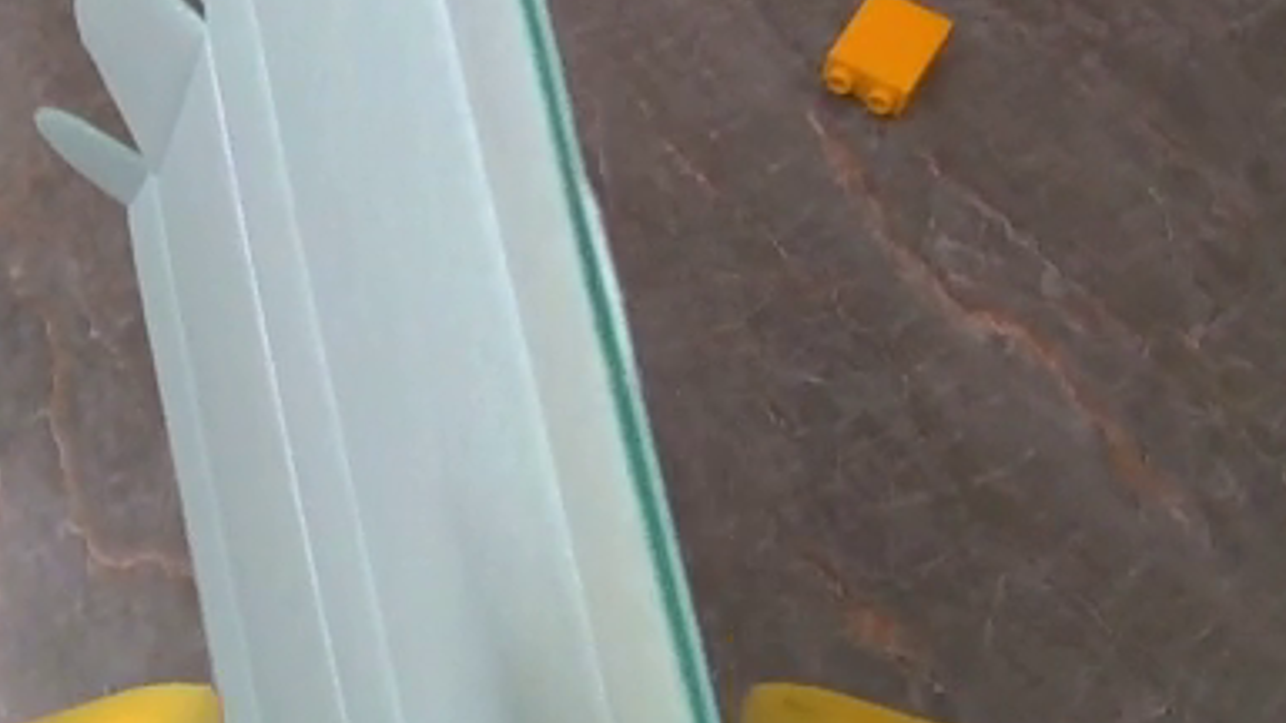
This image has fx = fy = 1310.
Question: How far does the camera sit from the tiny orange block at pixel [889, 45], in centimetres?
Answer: I'd say 47.3 centimetres.

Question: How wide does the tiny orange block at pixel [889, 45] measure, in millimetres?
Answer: 33 millimetres or so.

